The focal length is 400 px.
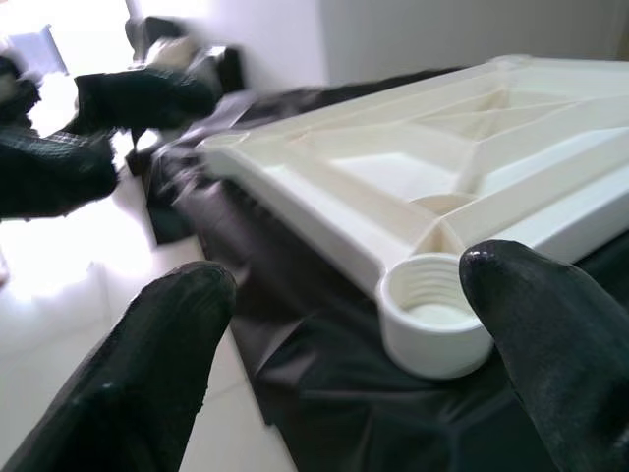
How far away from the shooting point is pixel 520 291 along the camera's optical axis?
0.260ft

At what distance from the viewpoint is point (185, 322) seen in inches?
2.96

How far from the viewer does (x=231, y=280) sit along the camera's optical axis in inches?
4.20

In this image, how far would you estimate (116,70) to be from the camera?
0.213 meters

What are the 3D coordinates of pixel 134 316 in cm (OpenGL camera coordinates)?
(-3.3, -1.6, -7.1)

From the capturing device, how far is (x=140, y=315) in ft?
0.231

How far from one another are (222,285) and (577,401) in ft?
0.238

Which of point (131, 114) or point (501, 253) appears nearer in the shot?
point (501, 253)

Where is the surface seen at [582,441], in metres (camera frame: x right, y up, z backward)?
(0.043, -0.034, -0.064)

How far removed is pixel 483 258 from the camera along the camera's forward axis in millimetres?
93

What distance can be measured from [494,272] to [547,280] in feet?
0.049

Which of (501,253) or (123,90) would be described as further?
(123,90)

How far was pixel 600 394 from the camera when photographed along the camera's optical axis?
0.060m

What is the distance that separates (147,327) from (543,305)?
0.232ft

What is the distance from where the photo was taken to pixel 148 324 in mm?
68
